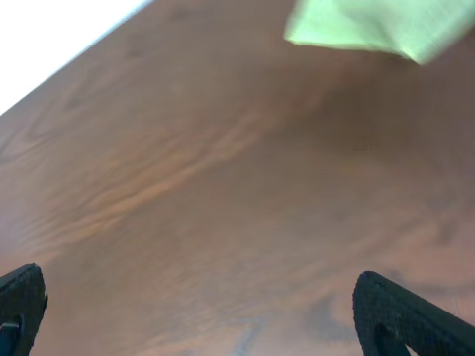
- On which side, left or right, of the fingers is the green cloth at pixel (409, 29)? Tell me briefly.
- My answer: right.
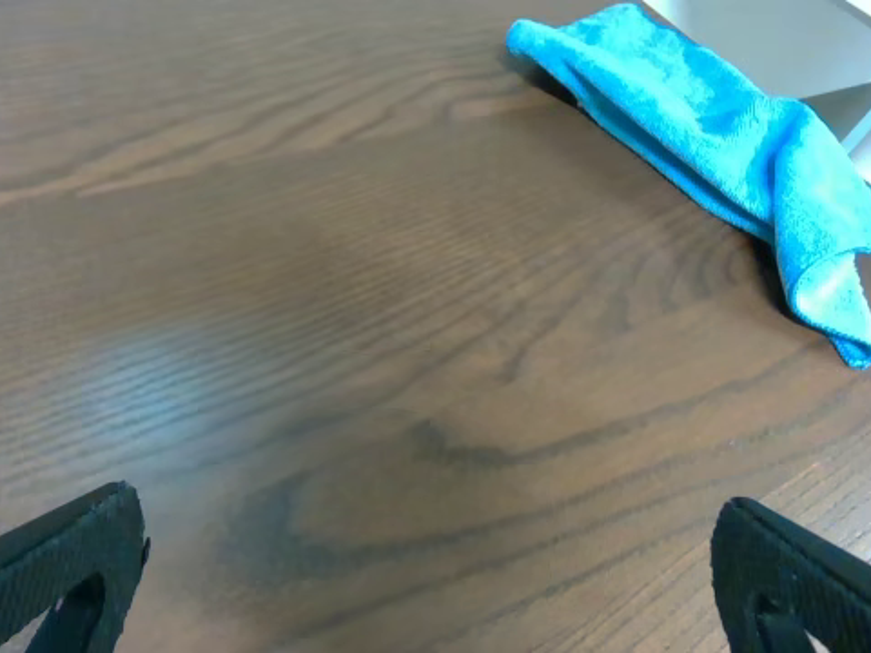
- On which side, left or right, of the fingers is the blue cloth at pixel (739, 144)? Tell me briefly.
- My answer: right.
